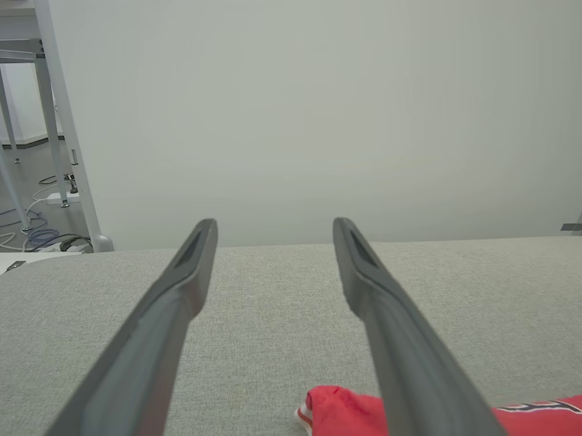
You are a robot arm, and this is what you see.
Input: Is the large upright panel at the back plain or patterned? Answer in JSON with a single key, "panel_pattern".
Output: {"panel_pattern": "plain"}
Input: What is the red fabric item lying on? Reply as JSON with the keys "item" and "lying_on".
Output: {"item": "red fabric item", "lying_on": "grey surface"}
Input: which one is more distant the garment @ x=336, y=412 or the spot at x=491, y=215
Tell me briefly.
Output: The spot at x=491, y=215 is deeper.
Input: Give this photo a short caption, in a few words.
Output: Open gripper above a tabletop
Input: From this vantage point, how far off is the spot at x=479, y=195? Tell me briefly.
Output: I'd estimate 710 mm.
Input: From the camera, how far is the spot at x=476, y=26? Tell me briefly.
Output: It's about 548 mm away.
